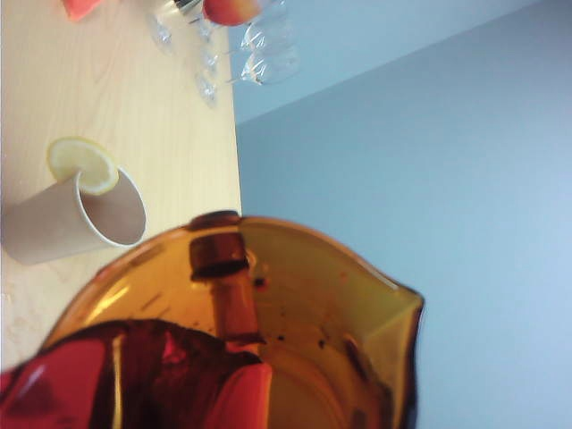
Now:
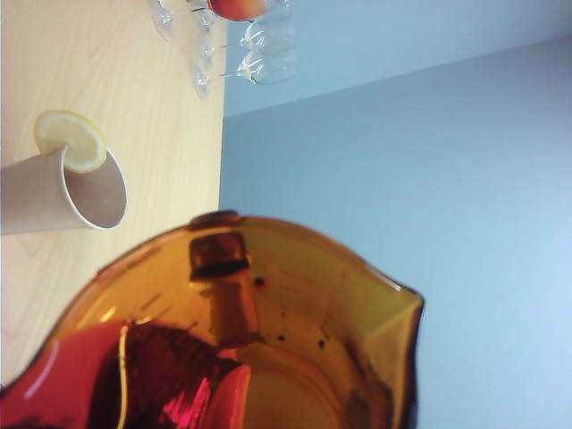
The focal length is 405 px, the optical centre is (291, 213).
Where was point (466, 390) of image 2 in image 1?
[517, 366]
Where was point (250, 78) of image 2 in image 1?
[255, 80]
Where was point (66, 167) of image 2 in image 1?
[82, 191]
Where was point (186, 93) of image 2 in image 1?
[194, 104]
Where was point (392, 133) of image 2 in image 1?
[408, 115]
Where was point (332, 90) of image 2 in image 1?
[341, 80]
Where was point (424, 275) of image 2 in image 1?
[460, 254]
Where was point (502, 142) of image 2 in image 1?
[524, 107]
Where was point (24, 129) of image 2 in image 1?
[41, 160]
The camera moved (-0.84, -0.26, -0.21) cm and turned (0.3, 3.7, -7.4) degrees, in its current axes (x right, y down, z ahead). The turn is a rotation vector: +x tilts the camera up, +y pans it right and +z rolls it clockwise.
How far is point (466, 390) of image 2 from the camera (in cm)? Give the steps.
Same point in image 1: (517, 366)
Lens distortion: small
Corrected for the turn = (517, 366) rotated by (-0.3, -3.7, 7.4) degrees = (464, 389)
Shift in x = 464 − 466 = -2 px, too small to triangulate
Depth ≈ 145.1 cm
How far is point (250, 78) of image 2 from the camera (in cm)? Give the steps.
Same point in image 1: (255, 80)
Lens distortion: small
Corrected for the turn = (255, 80) rotated by (-0.3, -3.7, 7.4) degrees = (246, 76)
Shift in x = 246 − 250 = -4 px, too small to triangulate
Depth ≈ 82.8 cm
